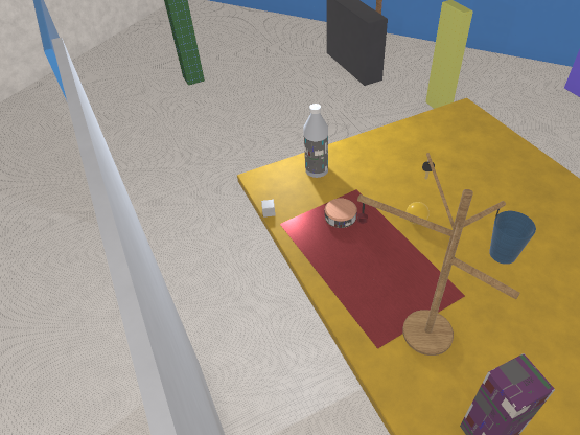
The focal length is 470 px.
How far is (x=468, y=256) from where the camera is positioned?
1.143 m

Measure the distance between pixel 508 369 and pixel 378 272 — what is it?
445 mm

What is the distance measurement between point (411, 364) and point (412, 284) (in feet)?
0.659

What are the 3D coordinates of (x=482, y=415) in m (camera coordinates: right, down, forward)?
(0.321, 0.330, 0.774)

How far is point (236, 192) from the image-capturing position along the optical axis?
2730 millimetres

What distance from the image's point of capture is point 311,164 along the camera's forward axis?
1.350 meters

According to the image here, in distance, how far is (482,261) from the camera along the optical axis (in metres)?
1.129

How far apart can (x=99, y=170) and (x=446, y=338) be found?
74.4cm

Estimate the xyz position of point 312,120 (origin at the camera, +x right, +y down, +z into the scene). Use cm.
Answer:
(6.2, -26.0, 126.1)

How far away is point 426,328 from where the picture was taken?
0.981 metres

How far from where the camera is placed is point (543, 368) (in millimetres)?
934

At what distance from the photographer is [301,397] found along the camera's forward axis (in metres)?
1.867

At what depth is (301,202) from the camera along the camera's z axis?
131.2 centimetres

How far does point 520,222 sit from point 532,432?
1.284 feet

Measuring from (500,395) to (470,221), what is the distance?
272 mm

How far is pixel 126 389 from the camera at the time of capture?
1.943 metres

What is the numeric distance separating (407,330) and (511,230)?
31.0 centimetres

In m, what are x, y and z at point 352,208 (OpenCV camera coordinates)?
(0.165, -0.024, 1.232)
